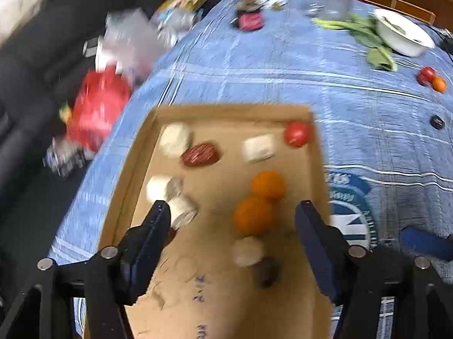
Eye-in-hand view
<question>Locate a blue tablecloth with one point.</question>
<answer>(408, 121)</answer>
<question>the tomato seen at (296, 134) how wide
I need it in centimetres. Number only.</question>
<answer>3.1</answer>
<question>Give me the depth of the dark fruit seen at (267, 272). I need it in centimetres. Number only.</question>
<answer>19.5</answer>
